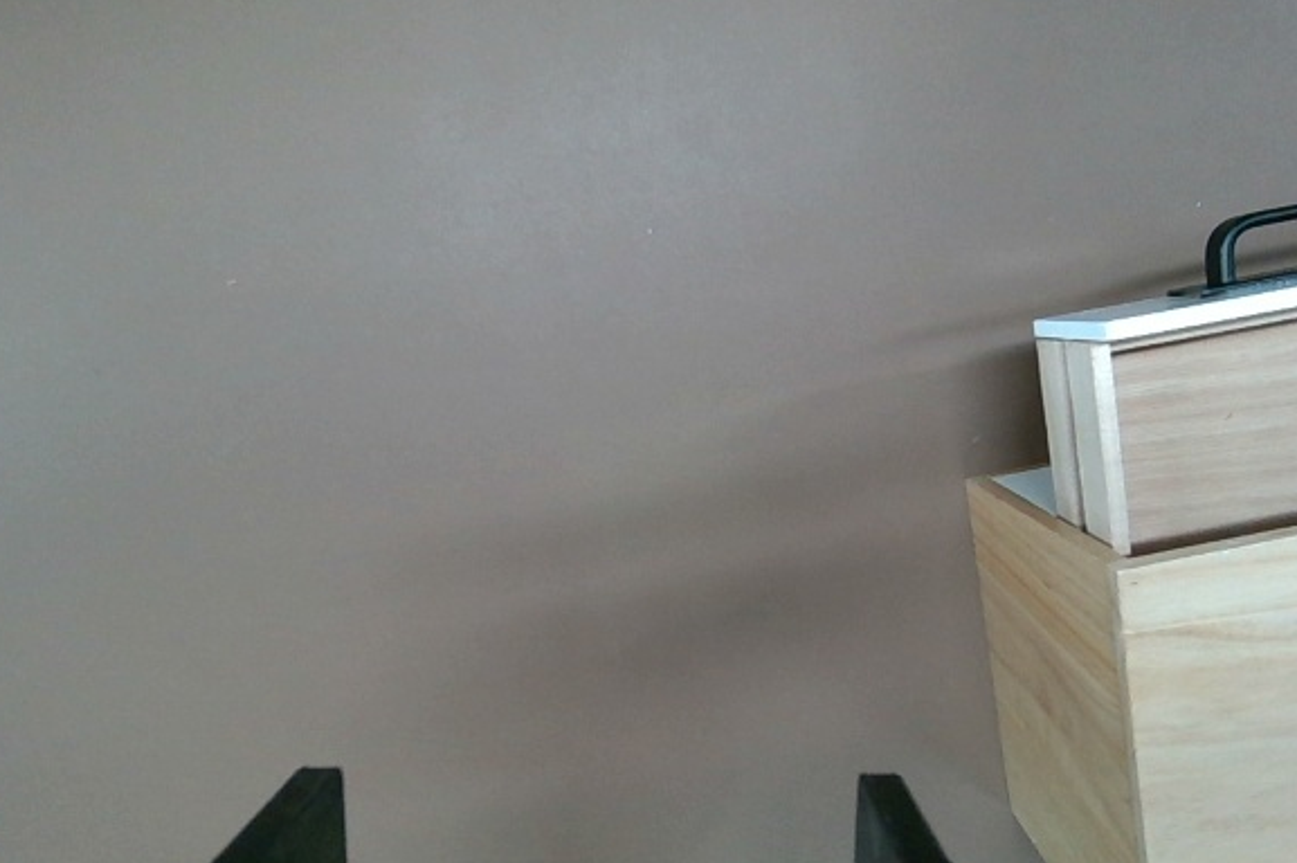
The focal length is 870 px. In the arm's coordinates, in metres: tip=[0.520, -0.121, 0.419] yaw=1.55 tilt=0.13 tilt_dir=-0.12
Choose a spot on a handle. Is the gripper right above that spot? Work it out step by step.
Handle: at (1223, 239)
Where the gripper would land: (651, 417)
Error right in the image: about 0.275 m
Error up in the image: about 0.107 m
Image right, in the arm's axes = (cos(yaw), sin(yaw)) = (cos(1.55), sin(1.55)) = (0.021, 1.000)
Image up, in the arm's axes = (-sin(yaw), cos(yaw)) = (-1.000, 0.021)
Move = error right * image right + error up * image up = 0.275 * (0.021, 1.000) + 0.107 * (-1.000, 0.021) = (-0.101, 0.277) m
Goal = tip + move = (0.520, -0.121) + (-0.101, 0.277) = (0.419, 0.156) m
Length of the move = sqrt((-0.101)^2 + 0.277^2) = 0.295 m
Lined up (within 0.02 m)? 0.295 >= 0.02, so no
